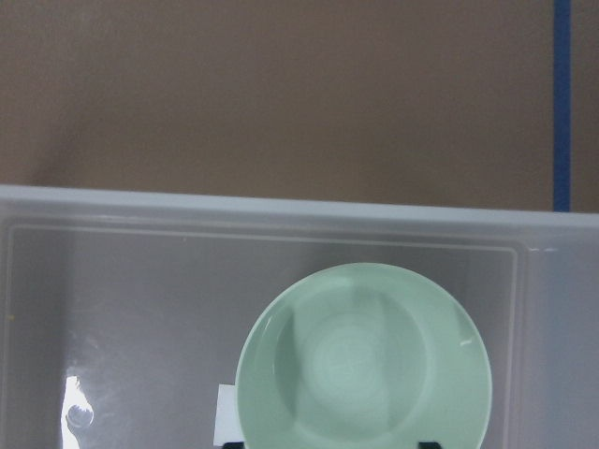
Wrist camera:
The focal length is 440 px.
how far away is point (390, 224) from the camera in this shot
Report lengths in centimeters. approx. 25.2cm
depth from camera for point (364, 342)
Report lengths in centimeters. approx. 25.1cm
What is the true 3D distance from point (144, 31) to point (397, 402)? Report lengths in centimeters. approx. 25.8cm
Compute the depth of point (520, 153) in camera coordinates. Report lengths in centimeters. approx. 25.4cm
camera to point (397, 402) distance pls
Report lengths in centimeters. approx. 25.1cm
